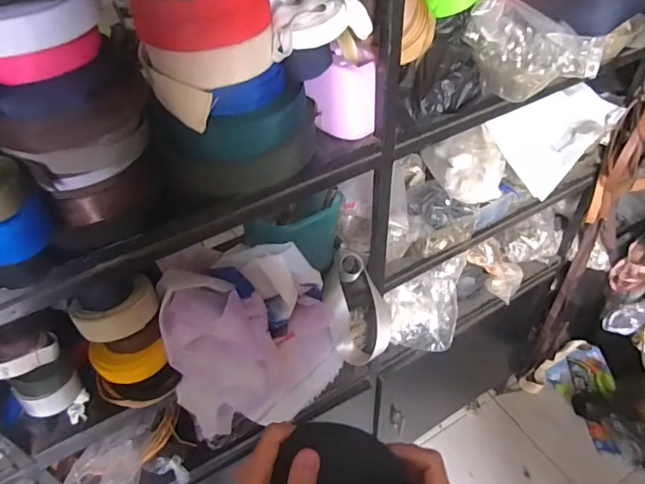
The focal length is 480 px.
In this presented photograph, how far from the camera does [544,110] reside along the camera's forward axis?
0.891 m

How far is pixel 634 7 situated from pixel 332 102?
35.6 cm

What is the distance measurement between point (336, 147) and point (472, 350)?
3.975ft

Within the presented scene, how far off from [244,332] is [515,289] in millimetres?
736

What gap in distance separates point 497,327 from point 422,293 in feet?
2.539

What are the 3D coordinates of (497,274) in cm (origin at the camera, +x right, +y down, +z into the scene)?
(38.4, 7.3, 105.6)

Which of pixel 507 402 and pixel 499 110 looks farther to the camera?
pixel 507 402

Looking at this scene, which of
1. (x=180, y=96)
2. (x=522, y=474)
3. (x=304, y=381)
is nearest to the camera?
(x=180, y=96)

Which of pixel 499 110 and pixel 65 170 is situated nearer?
pixel 65 170

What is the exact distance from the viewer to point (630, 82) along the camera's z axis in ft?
2.886

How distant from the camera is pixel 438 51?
614 millimetres

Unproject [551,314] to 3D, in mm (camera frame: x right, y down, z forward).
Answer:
(621, 198, 1298)

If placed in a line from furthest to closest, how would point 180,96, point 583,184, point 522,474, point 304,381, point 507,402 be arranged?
1. point 507,402
2. point 522,474
3. point 583,184
4. point 304,381
5. point 180,96

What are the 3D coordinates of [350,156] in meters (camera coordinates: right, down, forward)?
(0.034, -0.105, 0.598)

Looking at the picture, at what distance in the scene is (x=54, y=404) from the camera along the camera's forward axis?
0.598 m

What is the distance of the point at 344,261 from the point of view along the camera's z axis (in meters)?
0.808

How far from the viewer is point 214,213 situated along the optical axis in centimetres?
52.9

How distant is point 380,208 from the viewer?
691 millimetres

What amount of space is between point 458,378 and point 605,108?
3.254 feet

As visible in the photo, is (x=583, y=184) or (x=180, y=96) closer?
(x=180, y=96)

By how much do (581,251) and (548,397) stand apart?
68.6 centimetres

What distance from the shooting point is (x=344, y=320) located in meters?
0.764

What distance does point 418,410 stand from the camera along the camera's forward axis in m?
1.567
